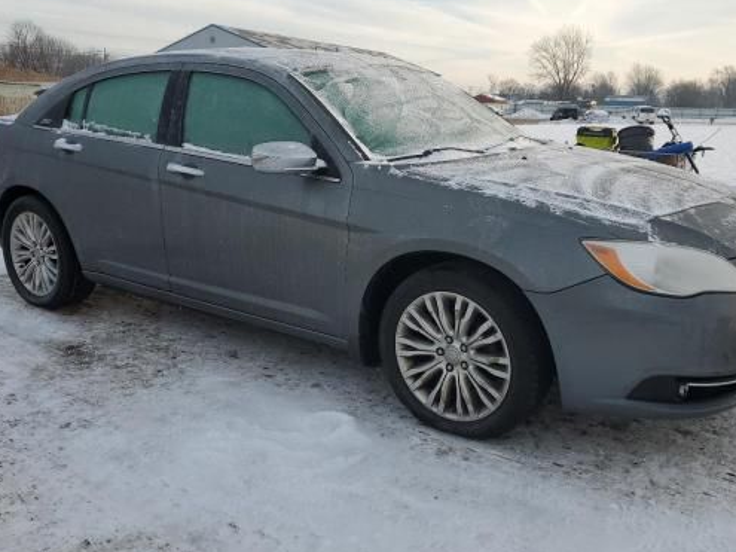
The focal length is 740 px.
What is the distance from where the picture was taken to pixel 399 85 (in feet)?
12.9

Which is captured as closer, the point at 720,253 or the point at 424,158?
the point at 720,253

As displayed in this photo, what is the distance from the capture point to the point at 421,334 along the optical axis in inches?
122

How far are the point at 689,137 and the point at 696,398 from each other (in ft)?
91.1

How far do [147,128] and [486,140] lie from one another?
1.81 metres

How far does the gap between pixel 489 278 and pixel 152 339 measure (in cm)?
215

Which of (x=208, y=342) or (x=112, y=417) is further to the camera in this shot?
(x=208, y=342)

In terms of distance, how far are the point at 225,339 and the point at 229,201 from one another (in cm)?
94

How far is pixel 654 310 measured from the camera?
2.57m

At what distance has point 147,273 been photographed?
4.07 metres

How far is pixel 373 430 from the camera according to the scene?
10.3 ft

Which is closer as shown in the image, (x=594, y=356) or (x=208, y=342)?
(x=594, y=356)

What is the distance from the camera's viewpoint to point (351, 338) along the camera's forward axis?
3.31 meters

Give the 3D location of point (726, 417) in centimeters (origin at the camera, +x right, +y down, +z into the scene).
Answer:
(160, 63, 328)

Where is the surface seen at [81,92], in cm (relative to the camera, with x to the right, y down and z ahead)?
(-170, -108, 446)

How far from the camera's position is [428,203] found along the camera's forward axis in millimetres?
3009

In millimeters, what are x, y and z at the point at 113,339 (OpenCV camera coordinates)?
(-1407, 353, 4188)

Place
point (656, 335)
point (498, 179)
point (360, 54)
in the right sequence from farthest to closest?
point (360, 54) → point (498, 179) → point (656, 335)

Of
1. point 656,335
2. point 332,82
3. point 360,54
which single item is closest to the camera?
point 656,335

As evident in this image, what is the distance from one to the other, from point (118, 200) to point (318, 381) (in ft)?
5.00

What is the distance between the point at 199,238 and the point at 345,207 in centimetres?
93

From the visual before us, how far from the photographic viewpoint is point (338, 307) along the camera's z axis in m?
3.31

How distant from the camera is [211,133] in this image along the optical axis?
12.3 ft
